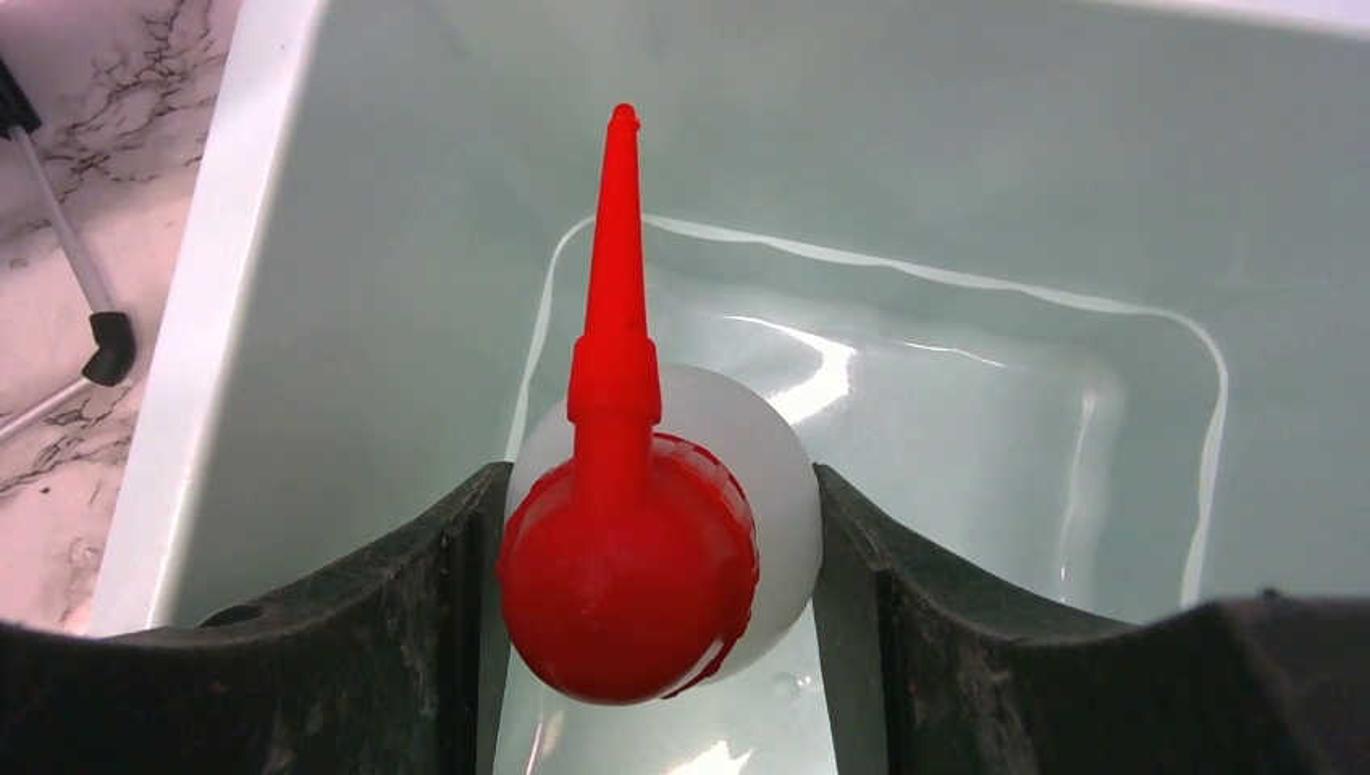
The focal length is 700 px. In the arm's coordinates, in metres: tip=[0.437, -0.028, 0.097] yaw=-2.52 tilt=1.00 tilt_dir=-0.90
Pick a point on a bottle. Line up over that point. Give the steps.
Bottle: at (663, 528)
Spot straight below the gripper: (664, 480)
Offset right in the image ≈ 0.009 m
Offset up in the image ≈ -0.005 m
Image right, in the arm's axes = (cos(yaw), sin(yaw)) = (cos(-2.52), sin(-2.52)) = (-0.813, -0.582)
Image up, in the arm's axes = (-sin(yaw), cos(yaw)) = (0.582, -0.813)
Move = offset right * image right + offset up * image up = 0.009 * (-0.813, -0.582) + (-0.005) * (0.582, -0.813) = (-0.010, -0.001) m
Goal = tip + move = (0.437, -0.028) + (-0.010, -0.001) = (0.427, -0.029) m
Distance to move = sqrt((-0.010)^2 + (-0.001)^2) = 0.010 m
Lined up to begin with (within 0.02 m)? 0.010 < 0.02, so yes
